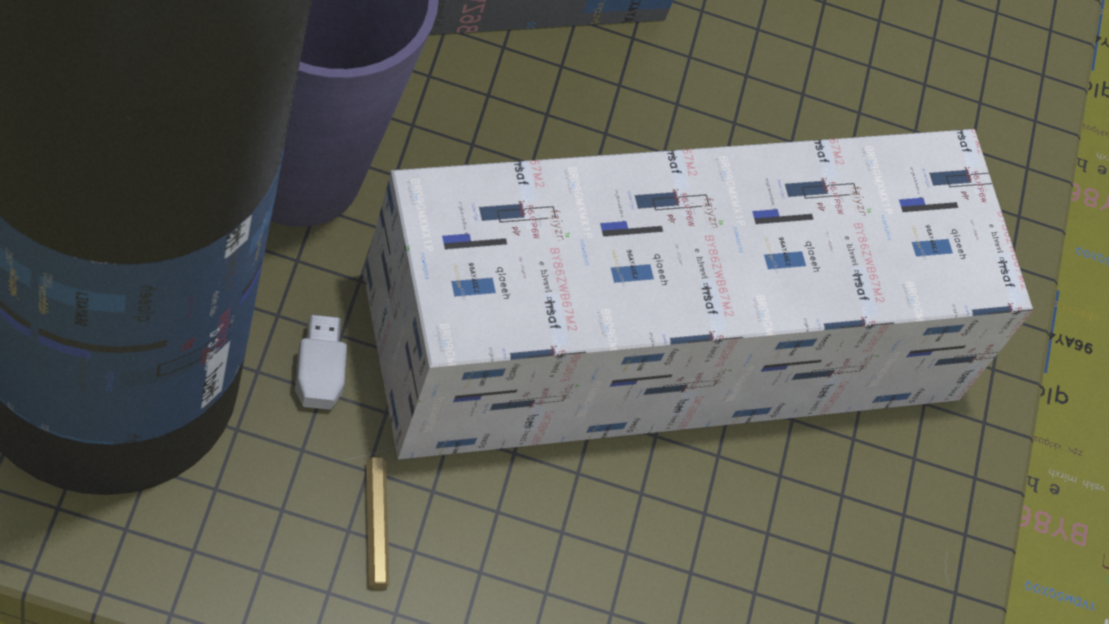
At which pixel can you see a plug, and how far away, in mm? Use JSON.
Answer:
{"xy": [321, 363], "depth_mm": 764}

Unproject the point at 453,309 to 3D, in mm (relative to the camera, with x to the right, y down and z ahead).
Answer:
(-31, -1, 716)

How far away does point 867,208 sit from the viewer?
76.5 cm

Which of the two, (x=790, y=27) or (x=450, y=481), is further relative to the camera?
(x=790, y=27)

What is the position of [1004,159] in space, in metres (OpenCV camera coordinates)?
(0.171, -0.058, 0.875)

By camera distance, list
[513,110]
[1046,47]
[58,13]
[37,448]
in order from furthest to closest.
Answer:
[1046,47], [513,110], [37,448], [58,13]

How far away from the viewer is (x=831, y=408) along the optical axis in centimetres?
80.3

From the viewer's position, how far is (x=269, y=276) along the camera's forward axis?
0.789 meters

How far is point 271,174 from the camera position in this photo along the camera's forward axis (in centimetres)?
61.8

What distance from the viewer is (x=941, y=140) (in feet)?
2.573

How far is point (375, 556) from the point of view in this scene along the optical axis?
74.3cm

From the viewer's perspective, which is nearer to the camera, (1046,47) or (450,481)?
(450,481)

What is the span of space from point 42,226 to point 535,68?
0.961ft

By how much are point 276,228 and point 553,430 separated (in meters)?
0.121

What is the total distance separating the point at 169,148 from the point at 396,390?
214 mm

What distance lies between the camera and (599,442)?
785 millimetres

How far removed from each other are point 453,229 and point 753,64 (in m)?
0.191

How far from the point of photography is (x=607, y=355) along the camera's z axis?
724 millimetres
